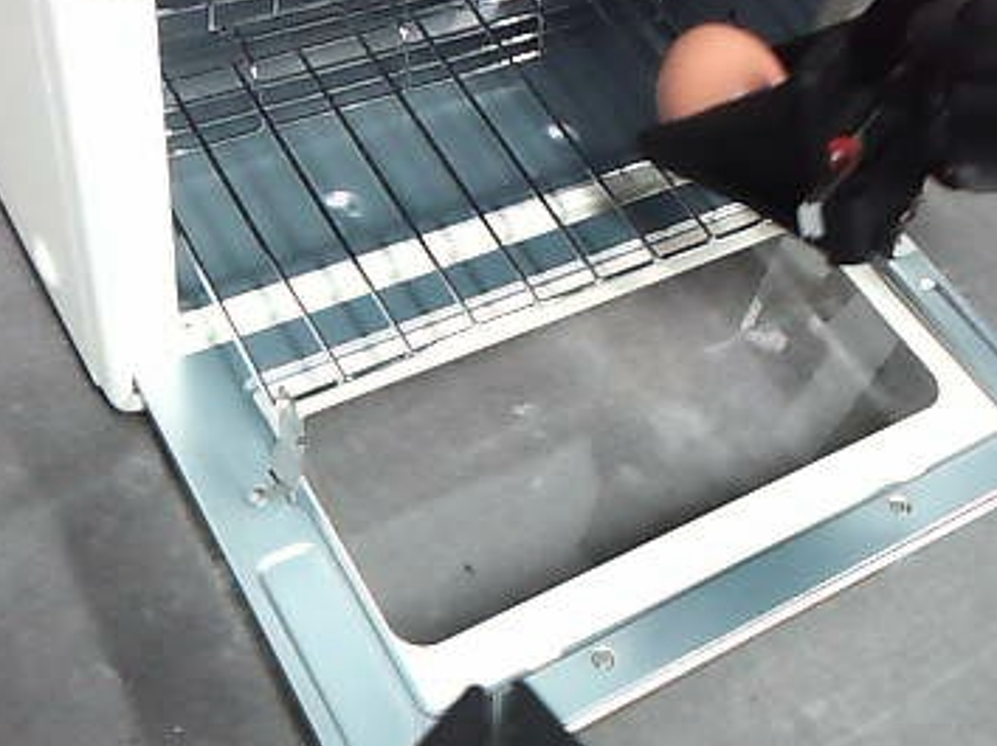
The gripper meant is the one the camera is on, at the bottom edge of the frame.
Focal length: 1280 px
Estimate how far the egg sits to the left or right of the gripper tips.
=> 0.074 meters to the right.
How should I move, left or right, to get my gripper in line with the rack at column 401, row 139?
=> Left.
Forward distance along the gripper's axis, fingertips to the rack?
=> 0.422 meters.
